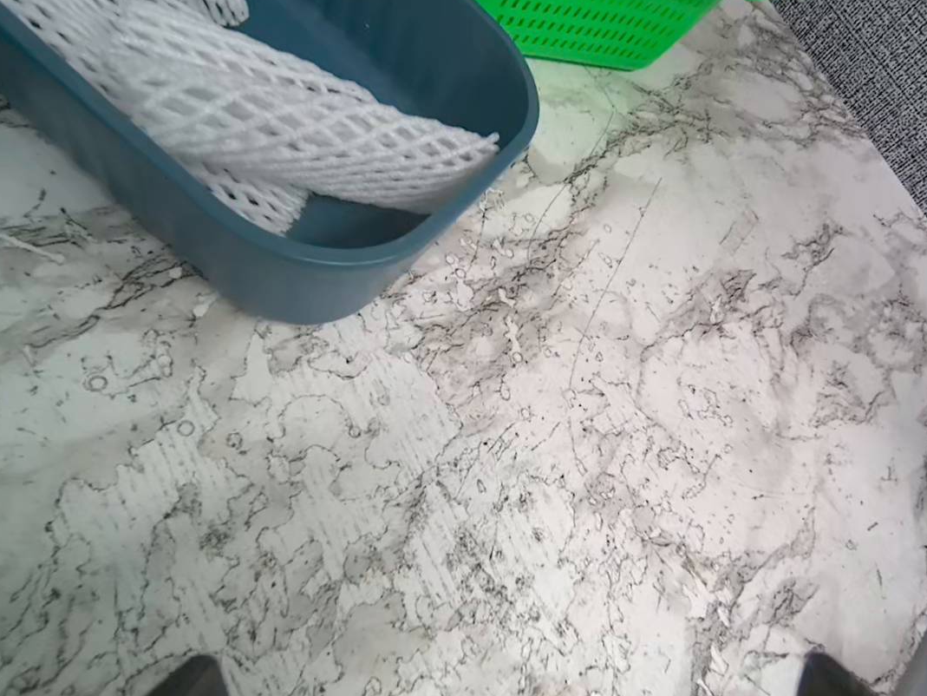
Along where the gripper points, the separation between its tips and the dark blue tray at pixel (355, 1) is 246 mm.
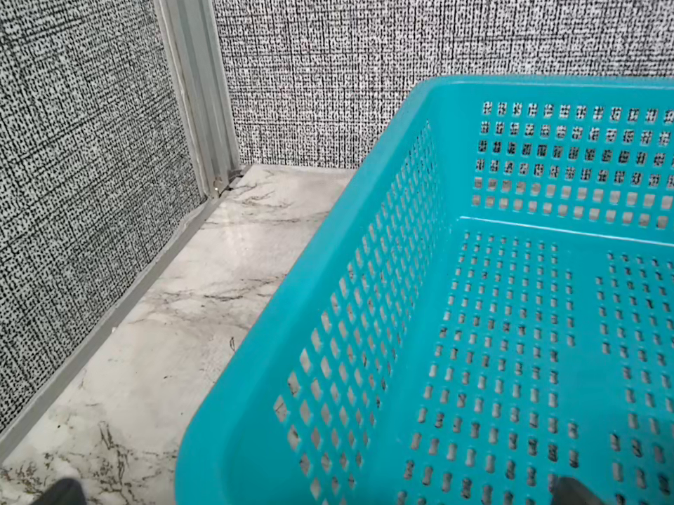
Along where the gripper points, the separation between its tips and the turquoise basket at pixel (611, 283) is 198 mm.
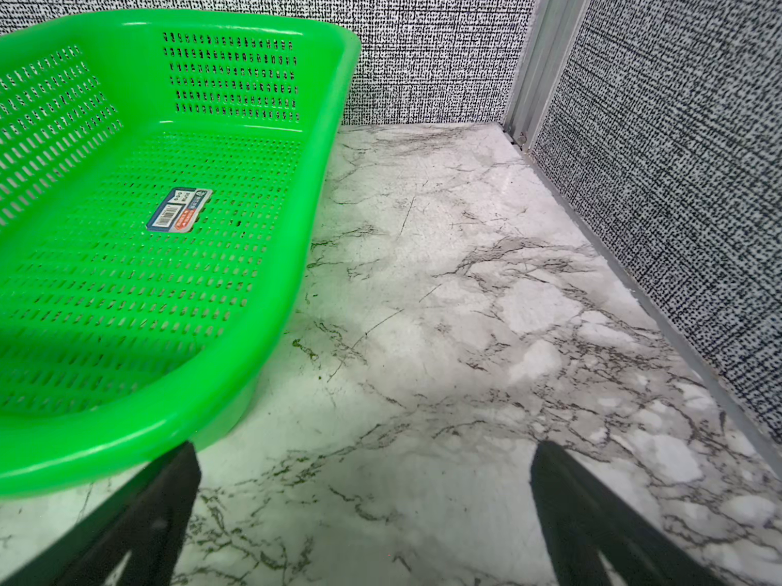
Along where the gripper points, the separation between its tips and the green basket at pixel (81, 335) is 101 mm.
